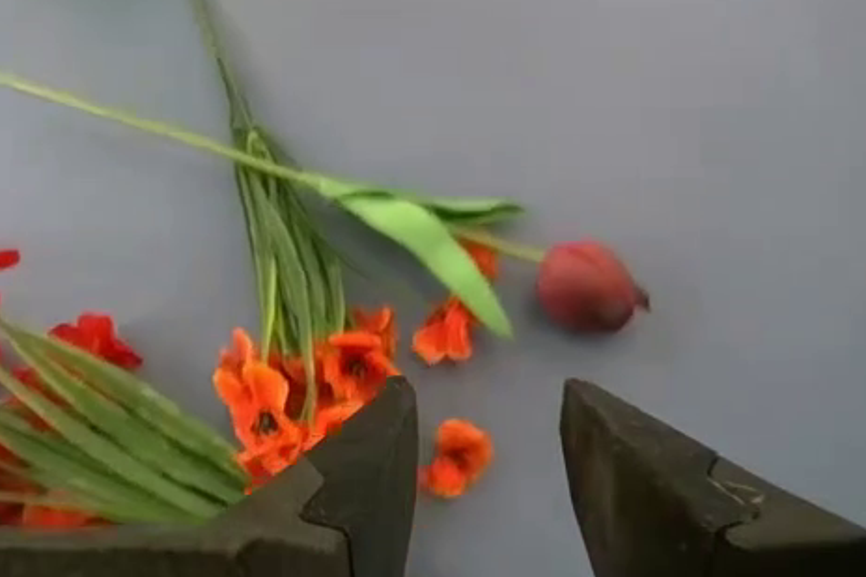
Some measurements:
Tell me how much farther the gripper must advance to line up with the maroon bud. Answer in centimeters. Round it. Answer in a sentence.
The approach depth from the fingertips to the maroon bud is about 13 cm.

Left or right of the gripper: the maroon bud? Answer in a sentence.
Relative to my fingers, the maroon bud is on my right.

